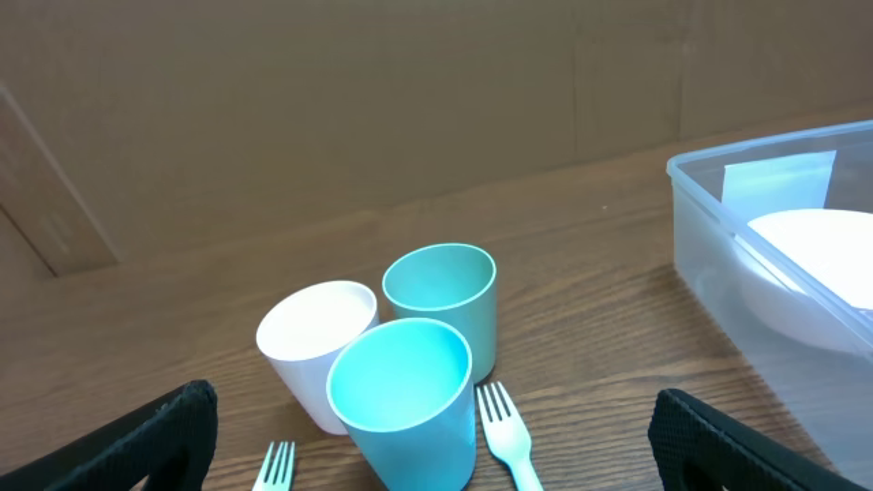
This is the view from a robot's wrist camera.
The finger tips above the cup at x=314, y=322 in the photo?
no
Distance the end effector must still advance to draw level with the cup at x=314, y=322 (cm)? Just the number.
17.8
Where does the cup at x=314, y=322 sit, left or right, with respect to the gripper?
left
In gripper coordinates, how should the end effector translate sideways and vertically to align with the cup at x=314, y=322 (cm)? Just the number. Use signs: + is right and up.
(-8.4, -10.7)
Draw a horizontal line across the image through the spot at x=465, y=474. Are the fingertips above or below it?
above
